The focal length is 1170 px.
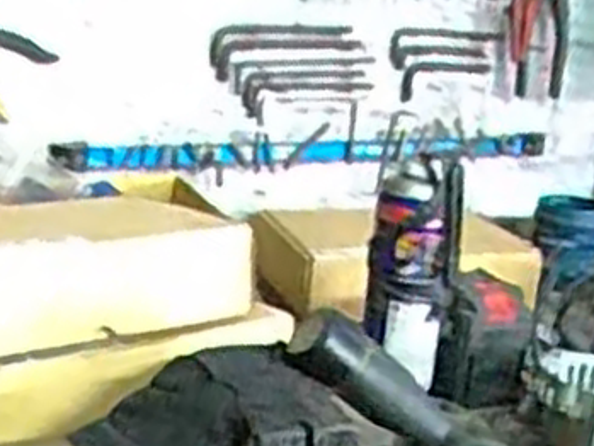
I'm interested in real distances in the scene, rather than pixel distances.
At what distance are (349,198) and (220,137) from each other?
7.29 inches

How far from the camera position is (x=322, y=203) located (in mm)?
1486

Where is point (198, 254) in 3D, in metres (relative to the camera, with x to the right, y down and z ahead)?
(-0.080, 0.026, 0.969)

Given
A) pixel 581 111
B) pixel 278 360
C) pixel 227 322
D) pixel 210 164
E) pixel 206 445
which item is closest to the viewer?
pixel 206 445

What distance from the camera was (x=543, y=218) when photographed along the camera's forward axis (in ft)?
4.67

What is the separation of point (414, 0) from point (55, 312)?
70.6 cm

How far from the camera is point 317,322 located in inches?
32.60

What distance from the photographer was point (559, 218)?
1.41 m

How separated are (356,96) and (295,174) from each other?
0.13m

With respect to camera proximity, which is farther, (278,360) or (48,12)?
(48,12)

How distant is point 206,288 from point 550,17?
74.8cm

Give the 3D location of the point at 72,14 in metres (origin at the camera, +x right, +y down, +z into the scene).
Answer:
(-0.244, -0.228, 1.297)

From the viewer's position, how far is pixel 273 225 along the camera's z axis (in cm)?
129.2

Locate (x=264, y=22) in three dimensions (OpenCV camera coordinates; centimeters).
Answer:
(-3.9, -24.1, 140.9)

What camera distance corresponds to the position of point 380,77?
1.49 m

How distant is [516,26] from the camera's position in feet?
4.99

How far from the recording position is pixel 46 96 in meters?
1.28

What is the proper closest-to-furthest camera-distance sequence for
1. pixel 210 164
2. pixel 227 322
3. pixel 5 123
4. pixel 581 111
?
pixel 227 322
pixel 5 123
pixel 210 164
pixel 581 111

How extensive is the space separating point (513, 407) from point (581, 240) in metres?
0.39

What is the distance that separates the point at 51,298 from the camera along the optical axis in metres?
0.99

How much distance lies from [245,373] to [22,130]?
575mm

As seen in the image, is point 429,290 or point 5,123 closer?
point 429,290

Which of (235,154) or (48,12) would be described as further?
(235,154)
